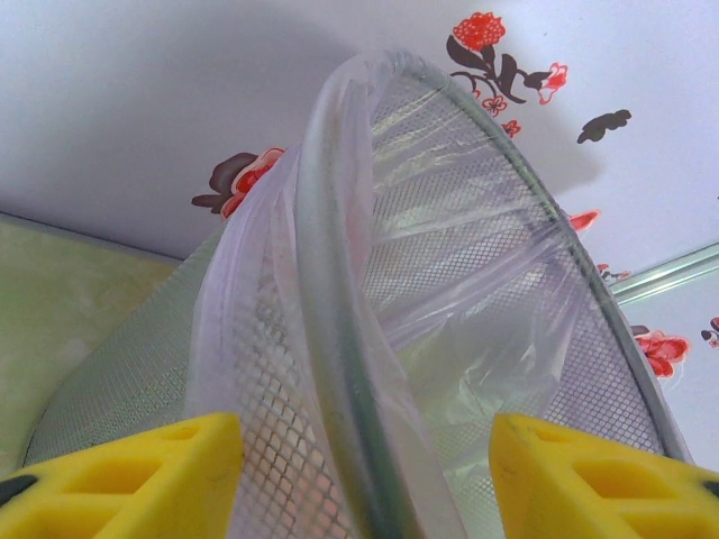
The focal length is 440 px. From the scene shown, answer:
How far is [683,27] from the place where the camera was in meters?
0.293

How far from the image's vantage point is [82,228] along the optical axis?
13.56 inches

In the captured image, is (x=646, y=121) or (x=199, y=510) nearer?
(x=199, y=510)

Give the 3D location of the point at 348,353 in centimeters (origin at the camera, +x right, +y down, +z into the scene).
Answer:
(-0.2, 1.6, 8.2)

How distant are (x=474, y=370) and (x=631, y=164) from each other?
283 millimetres

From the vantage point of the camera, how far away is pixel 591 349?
26.7 cm

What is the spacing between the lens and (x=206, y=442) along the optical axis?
0.076 m

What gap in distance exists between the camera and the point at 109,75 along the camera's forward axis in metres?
0.244

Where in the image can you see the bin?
[338,280]

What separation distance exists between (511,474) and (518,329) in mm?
216

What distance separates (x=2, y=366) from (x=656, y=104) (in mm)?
503

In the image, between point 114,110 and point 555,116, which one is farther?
point 555,116

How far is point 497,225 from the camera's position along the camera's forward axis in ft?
0.896

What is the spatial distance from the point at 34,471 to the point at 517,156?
9.91 inches

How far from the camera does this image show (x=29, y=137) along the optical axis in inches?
10.52

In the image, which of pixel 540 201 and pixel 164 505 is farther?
pixel 540 201

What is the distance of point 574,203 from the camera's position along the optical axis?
46.5 centimetres

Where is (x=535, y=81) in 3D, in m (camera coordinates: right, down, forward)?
(0.124, -0.132, 0.308)
